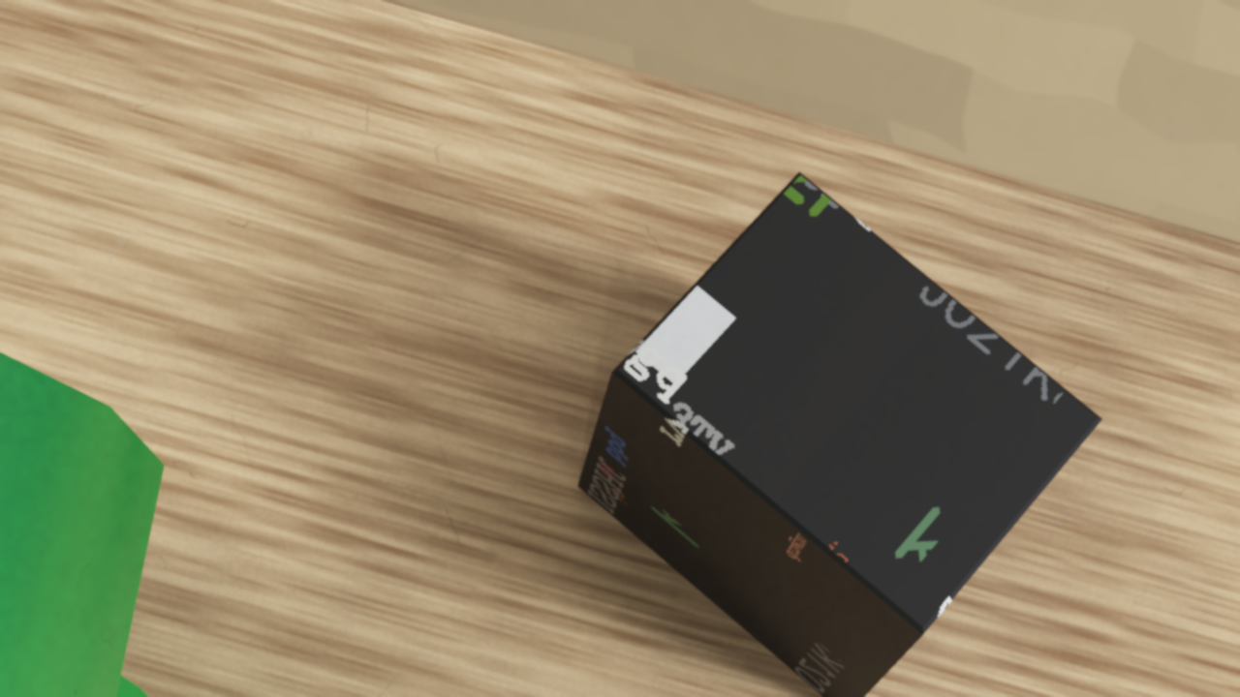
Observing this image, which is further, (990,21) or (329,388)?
(990,21)

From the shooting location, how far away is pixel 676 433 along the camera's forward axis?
1.362ft

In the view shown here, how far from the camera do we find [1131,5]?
1349 mm

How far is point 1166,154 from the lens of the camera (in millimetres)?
1319

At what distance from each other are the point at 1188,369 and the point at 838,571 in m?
0.126

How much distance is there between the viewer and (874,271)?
0.426 metres

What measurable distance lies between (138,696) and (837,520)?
126 mm

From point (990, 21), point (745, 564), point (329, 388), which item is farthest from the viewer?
point (990, 21)

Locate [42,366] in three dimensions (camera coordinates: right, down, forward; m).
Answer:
(-0.114, 0.004, 0.476)

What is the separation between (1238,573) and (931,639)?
2.58 inches

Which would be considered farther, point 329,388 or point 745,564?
point 329,388

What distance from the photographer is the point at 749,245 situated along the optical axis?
425mm

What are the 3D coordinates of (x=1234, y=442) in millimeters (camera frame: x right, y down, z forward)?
(126, 19, 497)

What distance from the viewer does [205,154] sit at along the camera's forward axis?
49.5 centimetres

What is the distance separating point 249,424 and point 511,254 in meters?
0.064

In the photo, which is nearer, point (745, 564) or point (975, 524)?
point (975, 524)

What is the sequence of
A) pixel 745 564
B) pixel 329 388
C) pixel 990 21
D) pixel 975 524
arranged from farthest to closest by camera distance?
1. pixel 990 21
2. pixel 329 388
3. pixel 745 564
4. pixel 975 524

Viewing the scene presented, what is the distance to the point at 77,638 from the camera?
265 mm

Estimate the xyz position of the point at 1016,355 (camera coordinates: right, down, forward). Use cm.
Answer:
(6.9, 0.1, 42.3)

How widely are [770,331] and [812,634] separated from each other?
0.062m

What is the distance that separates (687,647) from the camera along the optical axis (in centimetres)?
47.0

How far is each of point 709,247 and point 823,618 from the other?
9.8 centimetres

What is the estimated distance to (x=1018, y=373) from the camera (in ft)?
1.385
